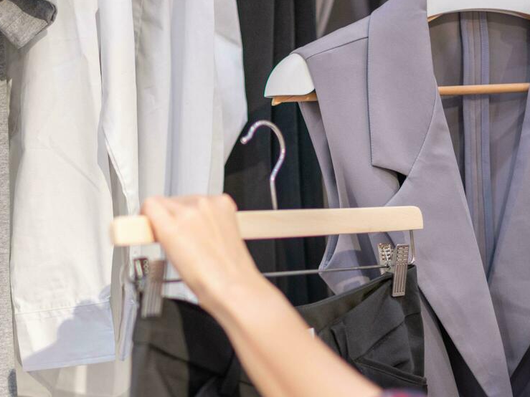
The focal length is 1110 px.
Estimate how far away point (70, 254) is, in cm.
139.9
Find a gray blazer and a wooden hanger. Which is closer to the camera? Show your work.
Gray blazer: at (486, 191), depth ≈ 154.5 cm
Wooden hanger: at (290, 224), depth ≈ 120.4 cm
Depths: 120.4 < 154.5
Closer: wooden hanger
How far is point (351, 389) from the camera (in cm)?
91.1
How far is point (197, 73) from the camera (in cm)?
154.8
